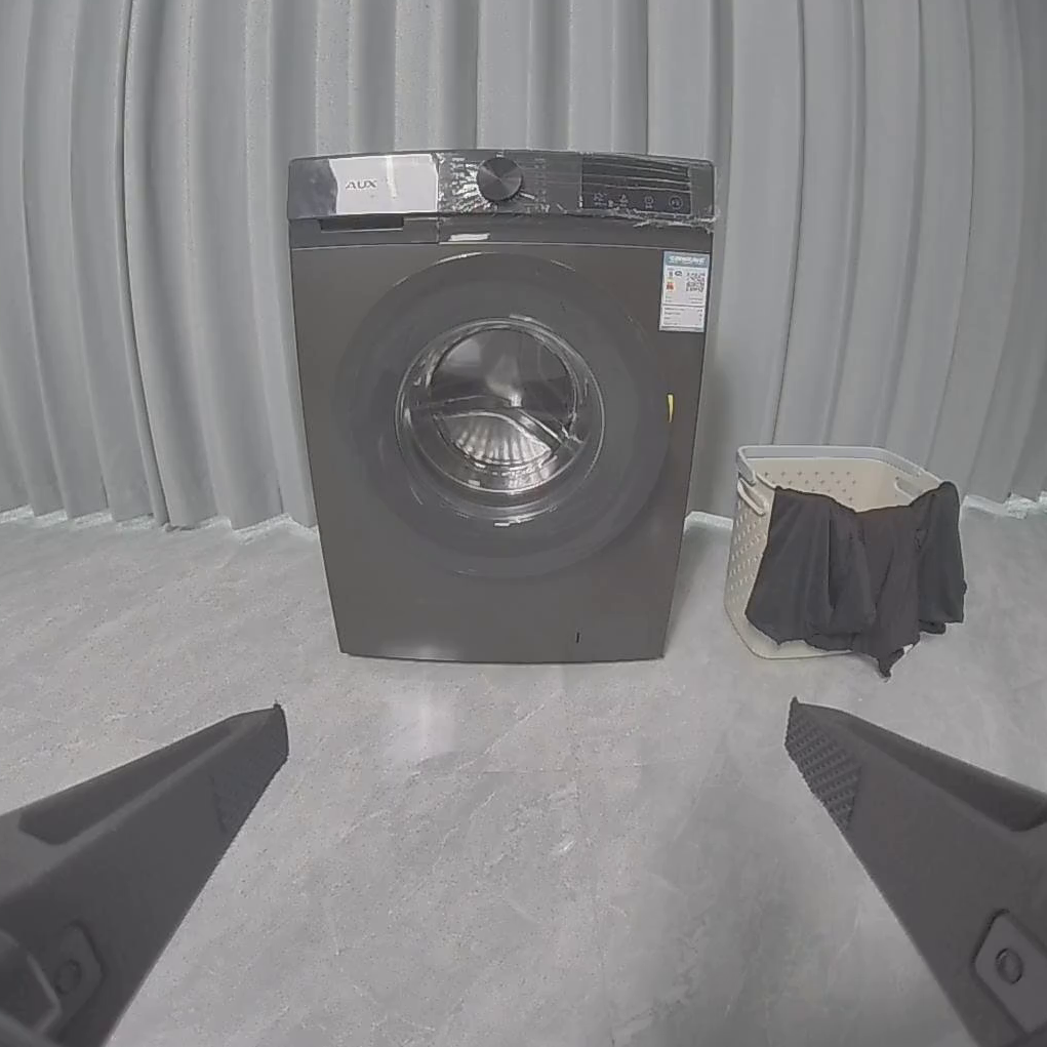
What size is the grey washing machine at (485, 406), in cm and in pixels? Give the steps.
Real size ≈ 59.6 cm
Endpoints: (303, 406), (697, 406)
Size in the image = 697 − 303 = 394 px
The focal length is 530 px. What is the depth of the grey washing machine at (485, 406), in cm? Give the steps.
Distance = focal length × real size ÷ size in the image = 530 × 59.6 ÷ 394 = 80.2 cm
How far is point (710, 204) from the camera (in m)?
0.67
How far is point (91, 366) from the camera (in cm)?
120.5
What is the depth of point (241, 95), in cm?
108.6
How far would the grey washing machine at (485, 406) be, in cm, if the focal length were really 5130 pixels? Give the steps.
Distance = focal length × real size ÷ size in the image = 5130 × 59.6 ÷ 394 = 776.0 cm
